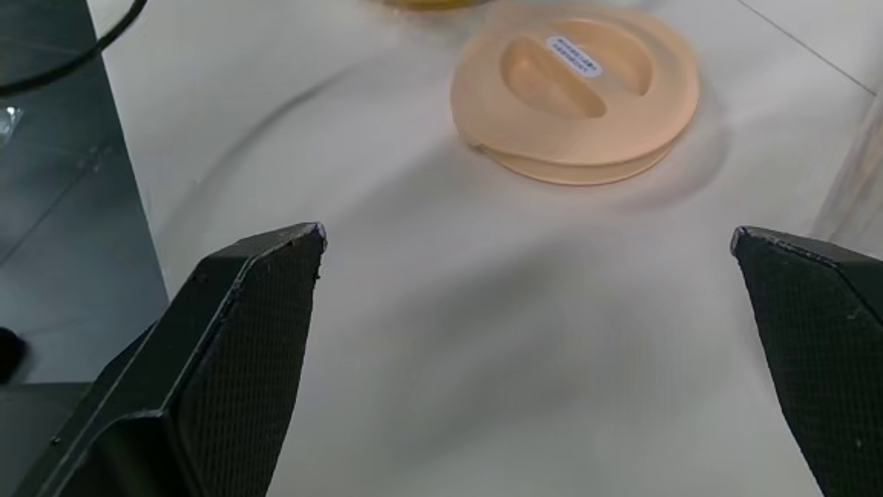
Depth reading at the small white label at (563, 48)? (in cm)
32.6 centimetres.
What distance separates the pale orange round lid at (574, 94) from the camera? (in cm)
31.2 centimetres.
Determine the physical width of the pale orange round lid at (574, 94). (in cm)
12.8 centimetres.
